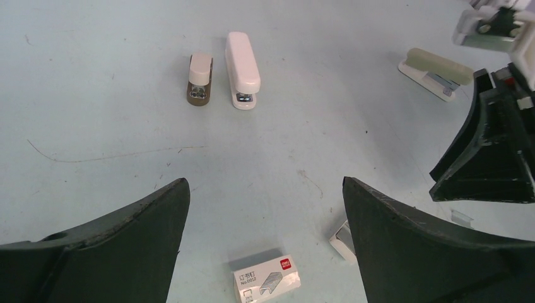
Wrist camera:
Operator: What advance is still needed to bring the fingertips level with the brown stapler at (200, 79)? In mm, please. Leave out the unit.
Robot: 169
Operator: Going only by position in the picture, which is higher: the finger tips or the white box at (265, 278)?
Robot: The finger tips
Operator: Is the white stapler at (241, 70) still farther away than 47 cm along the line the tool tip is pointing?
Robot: No
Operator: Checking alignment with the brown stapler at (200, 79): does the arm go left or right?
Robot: left
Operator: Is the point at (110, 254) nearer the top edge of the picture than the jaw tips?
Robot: No
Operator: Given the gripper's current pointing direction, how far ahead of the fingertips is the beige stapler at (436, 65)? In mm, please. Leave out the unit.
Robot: 295
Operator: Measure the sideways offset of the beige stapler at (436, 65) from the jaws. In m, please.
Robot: 0.269 right
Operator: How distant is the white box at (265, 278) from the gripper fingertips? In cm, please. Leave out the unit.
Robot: 11.8
